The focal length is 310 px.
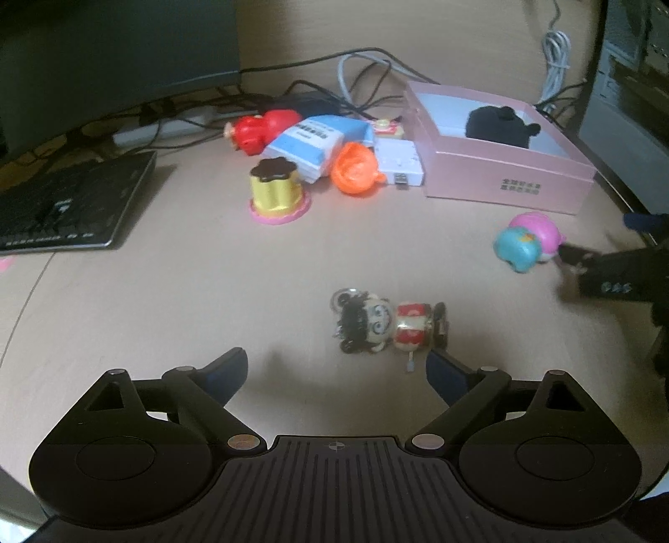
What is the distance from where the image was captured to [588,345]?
0.579 feet

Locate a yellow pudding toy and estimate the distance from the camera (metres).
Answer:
(275, 191), 0.244 metres

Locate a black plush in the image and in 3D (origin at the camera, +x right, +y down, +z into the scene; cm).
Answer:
(500, 125), at (18.7, -17.2, 29.1)

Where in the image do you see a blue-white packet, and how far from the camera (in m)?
(319, 141), 0.277 m

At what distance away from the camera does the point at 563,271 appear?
22.4 centimetres

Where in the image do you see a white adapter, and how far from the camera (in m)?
(398, 161), 0.294 m

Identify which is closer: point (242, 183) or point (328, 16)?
point (242, 183)

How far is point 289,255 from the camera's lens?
236 millimetres

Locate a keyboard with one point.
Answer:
(67, 205)

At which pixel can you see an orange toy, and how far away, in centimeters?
[356, 170], 27.9 centimeters

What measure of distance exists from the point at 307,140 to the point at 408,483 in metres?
0.289

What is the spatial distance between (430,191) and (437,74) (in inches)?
10.68

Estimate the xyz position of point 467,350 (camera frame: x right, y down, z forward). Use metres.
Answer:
(0.083, 0.048, 0.182)

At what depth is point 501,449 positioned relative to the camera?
5.1 centimetres

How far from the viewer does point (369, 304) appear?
17.3cm

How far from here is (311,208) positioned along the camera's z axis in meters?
0.273

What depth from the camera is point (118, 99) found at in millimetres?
280

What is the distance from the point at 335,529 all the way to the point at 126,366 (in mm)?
198

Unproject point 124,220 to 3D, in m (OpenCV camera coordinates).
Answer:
(-0.224, -0.058, 0.273)

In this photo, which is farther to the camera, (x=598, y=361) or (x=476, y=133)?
(x=476, y=133)

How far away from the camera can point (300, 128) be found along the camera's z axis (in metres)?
0.292

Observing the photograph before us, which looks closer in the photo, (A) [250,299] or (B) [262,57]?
(A) [250,299]

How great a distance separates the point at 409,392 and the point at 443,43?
18.63 inches
